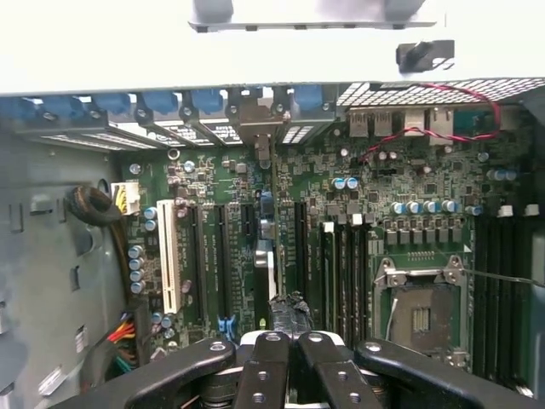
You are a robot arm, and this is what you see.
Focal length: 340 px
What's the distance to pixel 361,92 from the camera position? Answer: 183mm
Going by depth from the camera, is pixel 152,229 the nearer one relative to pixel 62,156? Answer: No
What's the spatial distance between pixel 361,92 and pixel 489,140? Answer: 144mm
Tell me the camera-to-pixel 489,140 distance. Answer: 260mm
